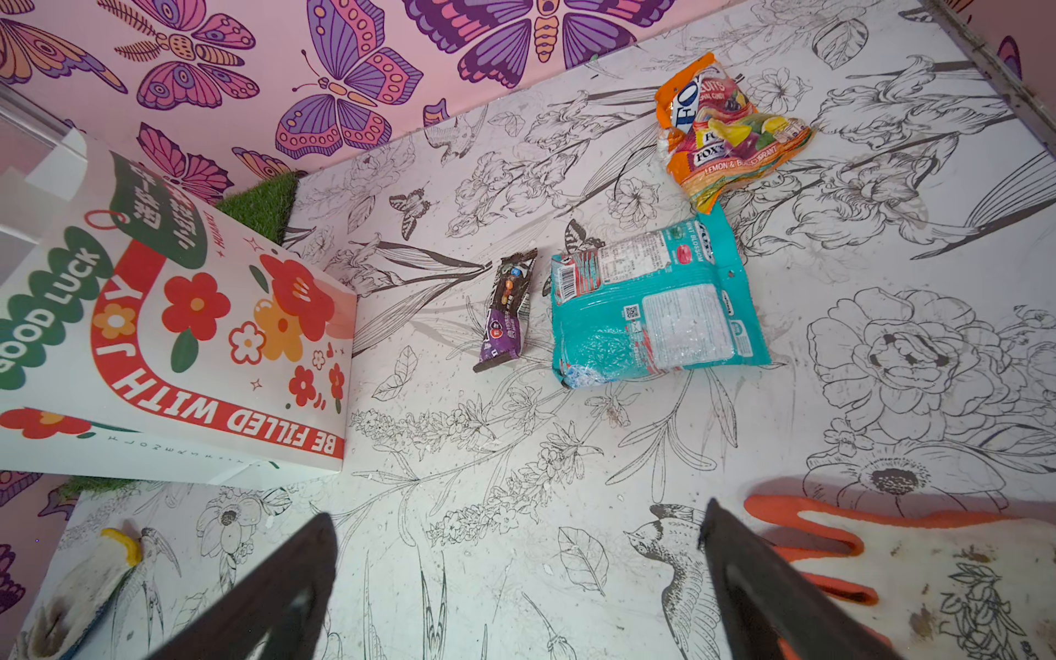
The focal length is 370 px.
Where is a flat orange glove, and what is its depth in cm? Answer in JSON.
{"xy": [915, 570], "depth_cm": 20.4}
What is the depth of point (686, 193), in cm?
35.0
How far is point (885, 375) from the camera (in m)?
0.262
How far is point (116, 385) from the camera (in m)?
0.234
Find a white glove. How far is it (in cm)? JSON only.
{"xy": [85, 589], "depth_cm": 44.1}
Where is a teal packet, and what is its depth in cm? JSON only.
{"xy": [652, 307], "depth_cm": 30.8}
